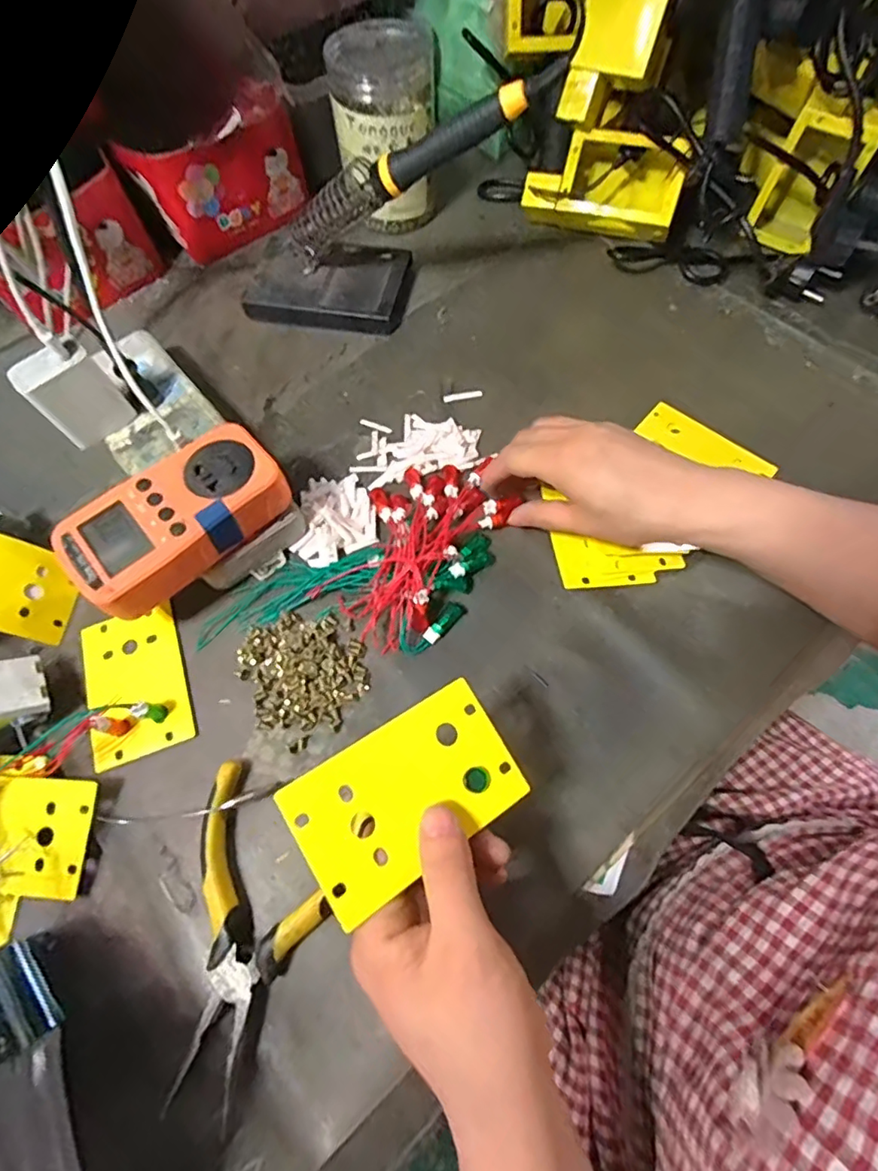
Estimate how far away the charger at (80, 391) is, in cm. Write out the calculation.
Edge pixels: (43, 346), (103, 441)
True span: about 7.5 cm
Apparent span = sqrt((103 - 43)^2 + (441 - 346)^2) = 112 px
Focal length: about 550 px
Distance = focal length * true span / apparent span = 550 * 7.5 / 112 = 36.8 cm
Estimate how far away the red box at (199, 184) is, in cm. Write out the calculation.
Edge pixels: (134, 181), (289, 109)
True span: about 15.3 cm
Apparent span = sqrt((289 - 134)^2 + (181 - 109)^2) = 171 px
Distance = focal length * true span / apparent span = 550 * 15.3 / 171 = 49.2 cm
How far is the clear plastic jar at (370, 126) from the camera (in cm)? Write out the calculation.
Edge pixels: (378, 18), (380, 232)
True span: about 18.8 cm
Apparent span = sqrt((380 - 378)^2 + (232 - 18)^2) = 214 px
Distance = focal length * true span / apparent span = 550 * 18.8 / 214 = 48.3 cm
